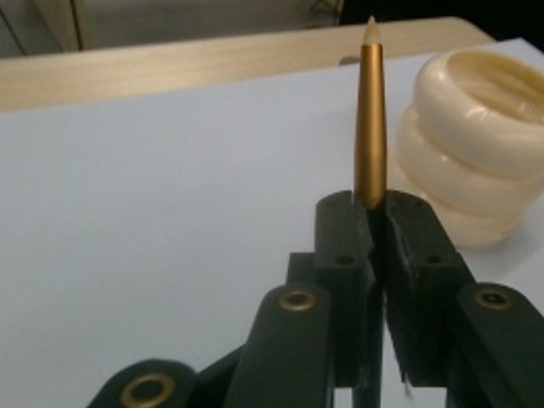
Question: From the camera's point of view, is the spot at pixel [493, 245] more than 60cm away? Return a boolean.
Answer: false

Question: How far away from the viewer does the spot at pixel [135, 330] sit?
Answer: The camera depth at the spot at pixel [135, 330] is 22.5cm.

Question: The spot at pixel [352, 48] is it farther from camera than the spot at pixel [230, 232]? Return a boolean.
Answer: true

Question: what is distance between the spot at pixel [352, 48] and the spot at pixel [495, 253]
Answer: Between the spot at pixel [352, 48] and the spot at pixel [495, 253], the distance is 29.7cm.

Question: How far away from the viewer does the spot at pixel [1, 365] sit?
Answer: The distance between the lens and the spot at pixel [1, 365] is 20.7cm.

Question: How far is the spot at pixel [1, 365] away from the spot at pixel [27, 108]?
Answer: The distance separating the spot at pixel [1, 365] and the spot at pixel [27, 108] is roughly 20.8cm.

